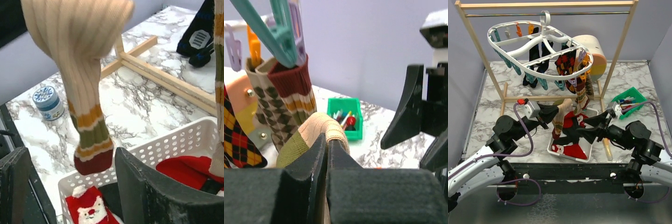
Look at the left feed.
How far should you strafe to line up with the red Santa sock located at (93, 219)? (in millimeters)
Measured sideways from the fingers, the position of the red Santa sock located at (93, 219) is 27 millimeters to the right.
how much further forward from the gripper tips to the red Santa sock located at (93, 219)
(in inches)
The forward offset of the red Santa sock located at (93, 219) from the gripper's fingertips along the approach axis is 1.4 inches.
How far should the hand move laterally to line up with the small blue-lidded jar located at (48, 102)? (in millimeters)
Relative to the jaws, the side-to-side position of the small blue-lidded jar located at (48, 102) is 73 millimeters to the left.
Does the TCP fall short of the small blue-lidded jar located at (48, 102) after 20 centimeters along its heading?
Yes
